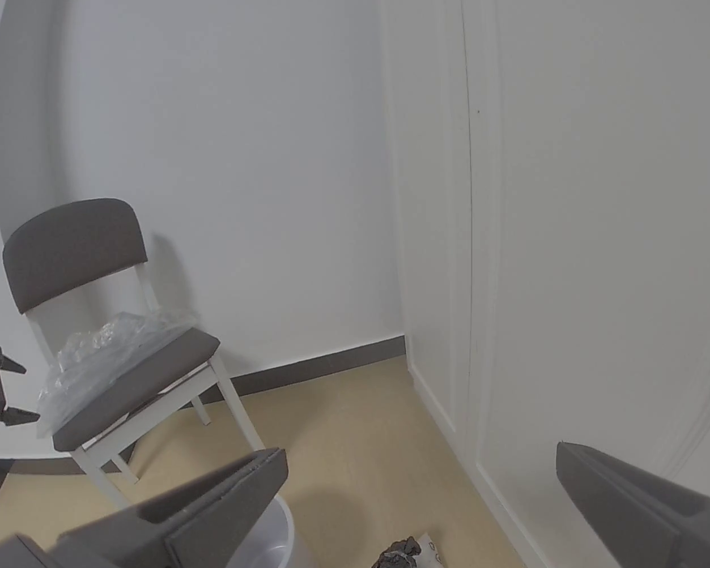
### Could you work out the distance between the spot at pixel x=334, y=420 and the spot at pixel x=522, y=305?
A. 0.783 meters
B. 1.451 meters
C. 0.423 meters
A

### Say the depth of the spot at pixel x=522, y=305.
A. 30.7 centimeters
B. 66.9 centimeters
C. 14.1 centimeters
A

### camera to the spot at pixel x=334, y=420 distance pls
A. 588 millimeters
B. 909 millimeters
B

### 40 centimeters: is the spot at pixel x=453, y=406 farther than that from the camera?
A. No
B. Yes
B

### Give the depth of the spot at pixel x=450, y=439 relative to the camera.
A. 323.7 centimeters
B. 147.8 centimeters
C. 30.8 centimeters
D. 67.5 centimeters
D

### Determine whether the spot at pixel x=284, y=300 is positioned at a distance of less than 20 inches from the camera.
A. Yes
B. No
B

